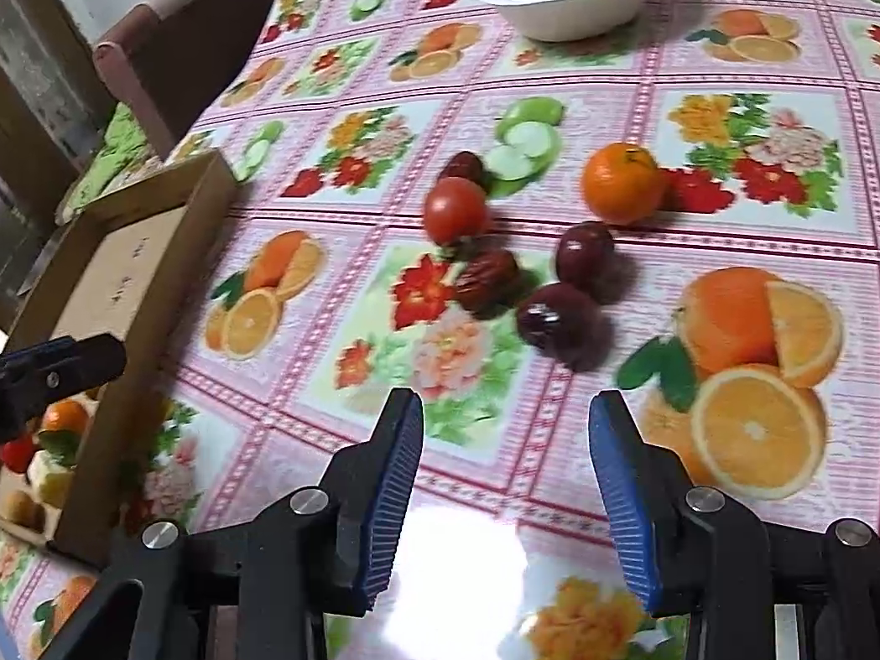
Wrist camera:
Query: Moving the tomato at pixel (457, 205) toward the orange fruit at pixel (807, 323): up or down, as seen in the picture?
Result: down
Query: Would a person carrying the tomato at pixel (457, 205) over to the shallow cardboard box at pixel (127, 262) have to move it toward the right or the left side of the photo?
Result: left
Query: Considering only width, is the tomato at pixel (457, 205) too wide to pass between fingers opened to 1 cm? Reply YES or NO.
Result: YES.
Query: The orange fruit at pixel (807, 323): which way does the shallow cardboard box at pixel (127, 262) have to move to get there, right or left?
Result: right
